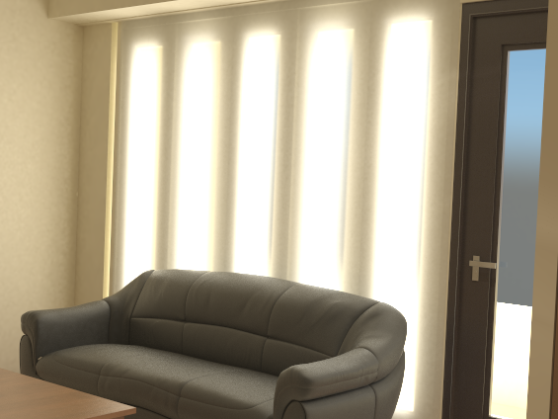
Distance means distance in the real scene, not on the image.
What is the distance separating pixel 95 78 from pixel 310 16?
2.13 m

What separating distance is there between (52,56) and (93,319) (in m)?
2.13

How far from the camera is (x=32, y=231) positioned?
21.5 ft

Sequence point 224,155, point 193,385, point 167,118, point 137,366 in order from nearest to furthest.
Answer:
1. point 193,385
2. point 137,366
3. point 224,155
4. point 167,118

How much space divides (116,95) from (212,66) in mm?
1038

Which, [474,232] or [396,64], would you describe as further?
[396,64]

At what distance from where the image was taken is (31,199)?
6.54m

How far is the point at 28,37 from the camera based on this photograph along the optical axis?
6468mm

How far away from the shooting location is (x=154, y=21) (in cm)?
621

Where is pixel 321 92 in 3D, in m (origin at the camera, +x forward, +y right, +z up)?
(5.19, 0.25, 0.69)

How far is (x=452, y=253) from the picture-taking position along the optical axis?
15.0 feet

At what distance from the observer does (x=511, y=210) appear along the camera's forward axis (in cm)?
442

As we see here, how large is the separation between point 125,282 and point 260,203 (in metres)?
1.44

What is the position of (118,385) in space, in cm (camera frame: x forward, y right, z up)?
(475, -85, -94)

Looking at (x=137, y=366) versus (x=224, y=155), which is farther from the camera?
(x=224, y=155)

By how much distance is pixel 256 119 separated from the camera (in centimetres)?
554

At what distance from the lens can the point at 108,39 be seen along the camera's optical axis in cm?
659

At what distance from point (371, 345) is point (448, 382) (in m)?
0.55

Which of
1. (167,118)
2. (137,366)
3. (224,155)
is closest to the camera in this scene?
(137,366)

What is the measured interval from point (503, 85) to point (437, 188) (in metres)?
0.64

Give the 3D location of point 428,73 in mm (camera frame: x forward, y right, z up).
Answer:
(4680, 803, 732)

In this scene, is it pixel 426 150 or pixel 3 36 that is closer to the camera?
pixel 426 150

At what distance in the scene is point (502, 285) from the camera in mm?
4445
